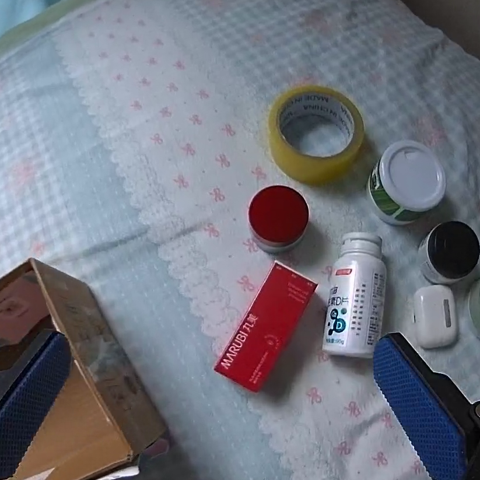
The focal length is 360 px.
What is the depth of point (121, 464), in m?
0.198
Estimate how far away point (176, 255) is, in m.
0.341
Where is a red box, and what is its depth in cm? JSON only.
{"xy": [266, 336], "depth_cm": 27.3}
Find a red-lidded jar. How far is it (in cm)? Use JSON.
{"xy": [277, 217], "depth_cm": 30.3}
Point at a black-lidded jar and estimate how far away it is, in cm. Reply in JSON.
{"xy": [451, 252], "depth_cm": 26.9}
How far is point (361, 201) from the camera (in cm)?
33.8
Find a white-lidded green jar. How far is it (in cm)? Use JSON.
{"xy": [407, 182], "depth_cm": 28.6}
